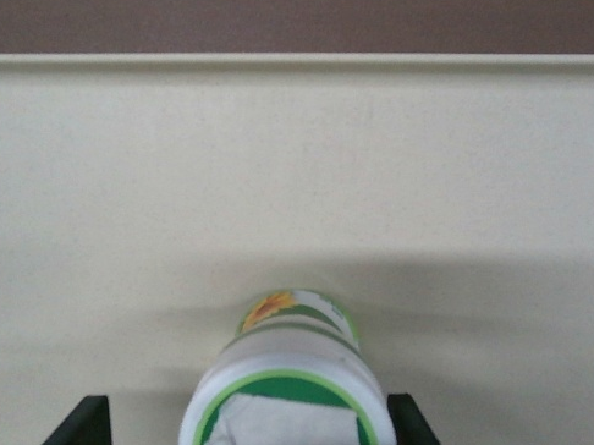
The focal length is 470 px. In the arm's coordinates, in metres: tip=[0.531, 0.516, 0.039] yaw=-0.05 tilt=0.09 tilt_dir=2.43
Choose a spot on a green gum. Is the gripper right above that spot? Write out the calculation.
Green gum: pixel (287, 432)
Spot straight below the gripper: (251, 398)
Error right in the image ~ 0.015 m
Error up in the image ~ 0.009 m (measured parallel to the ground, though from here the point appears below the landing spot)
Image right, in the arm's axes = (cos(yaw), sin(yaw)) = (cos(-0.05), sin(-0.05)) = (0.999, -0.050)
Image up, in the arm's axes = (-sin(yaw), cos(yaw)) = (0.050, 0.999)
Move = error right * image right + error up * image up = 0.015 * (0.999, -0.050) + 0.009 * (0.050, 0.999) = (0.015, 0.008) m
New position = tip + move = (0.531, 0.516) + (0.015, 0.008) = (0.546, 0.524) m
Distance to move = sqrt(0.015**2 + 0.008**2) = 0.017 m
Lined up (within 0.02 m)? 0.017 < 0.02, so yes
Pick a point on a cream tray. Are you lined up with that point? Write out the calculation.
Cream tray: pixel (67, 187)
Spot straight below the gripper: (251, 398)
Error right in the image ~ -0.083 m
Error up in the image ~ 0.073 m
Image right, in the arm's axes = (cos(yaw), sin(yaw)) = (cos(-0.05), sin(-0.05)) = (0.999, -0.050)
Image up, in the arm's axes = (-sin(yaw), cos(yaw)) = (0.050, 0.999)
Move = error right * image right + error up * image up = -0.083 * (0.999, -0.050) + 0.073 * (0.050, 0.999) = (-0.079, 0.077) m
New position = tip + move = (0.531, 0.516) + (-0.079, 0.077) = (0.452, 0.593) m
Distance to move = sqrt((-0.079)**2 + 0.077**2) = 0.110 m
Lined up (within 0.02 m)? 0.110 >= 0.02, so no
